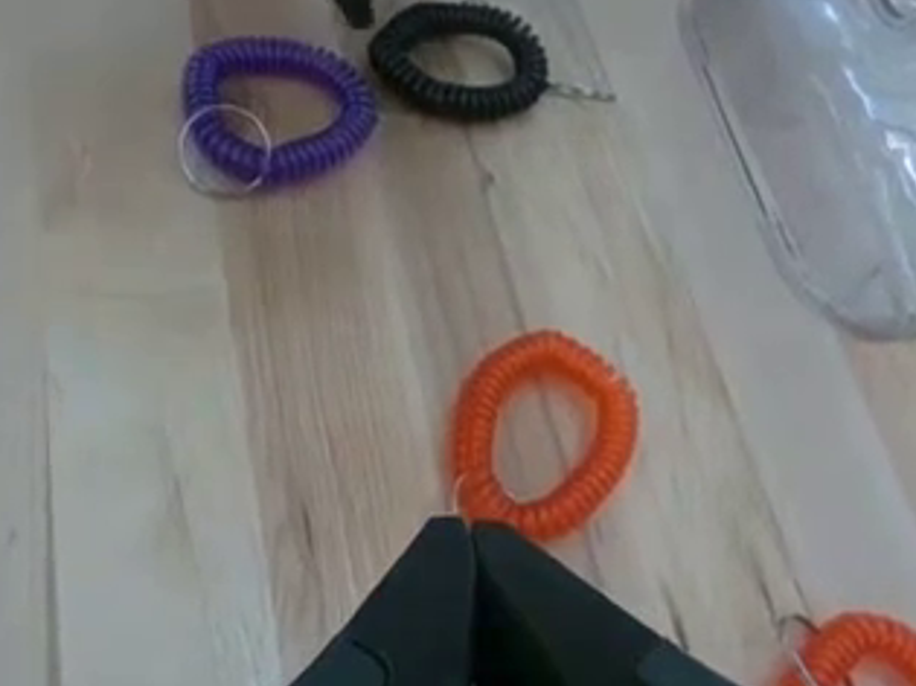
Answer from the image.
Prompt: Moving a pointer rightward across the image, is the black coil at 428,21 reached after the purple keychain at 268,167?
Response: yes

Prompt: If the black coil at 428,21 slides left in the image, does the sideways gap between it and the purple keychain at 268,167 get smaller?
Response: yes

